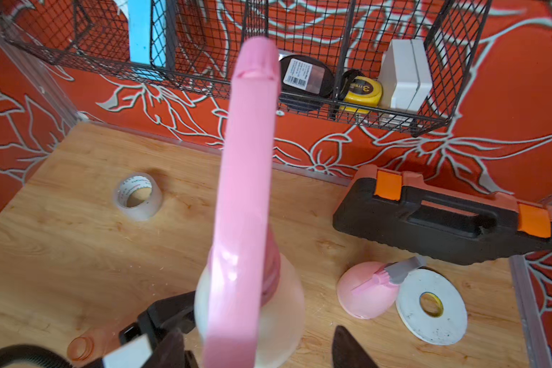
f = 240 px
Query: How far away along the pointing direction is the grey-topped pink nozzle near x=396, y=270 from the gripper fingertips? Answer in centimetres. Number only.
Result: 17.0
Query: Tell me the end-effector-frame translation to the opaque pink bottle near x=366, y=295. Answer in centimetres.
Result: right by 15.3 / down by 18.0 / forward by 19.6
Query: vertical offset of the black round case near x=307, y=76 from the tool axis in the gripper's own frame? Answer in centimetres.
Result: up by 8.5
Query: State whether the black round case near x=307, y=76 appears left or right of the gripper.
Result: right
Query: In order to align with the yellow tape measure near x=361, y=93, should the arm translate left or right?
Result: right
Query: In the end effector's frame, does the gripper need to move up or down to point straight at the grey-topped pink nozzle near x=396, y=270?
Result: down
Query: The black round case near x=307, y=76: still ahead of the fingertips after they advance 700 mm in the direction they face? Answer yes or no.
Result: No
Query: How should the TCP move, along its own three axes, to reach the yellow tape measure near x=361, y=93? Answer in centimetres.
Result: right by 12.5 / up by 6.9 / forward by 26.7
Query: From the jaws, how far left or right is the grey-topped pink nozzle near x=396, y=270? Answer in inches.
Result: right by 6.6
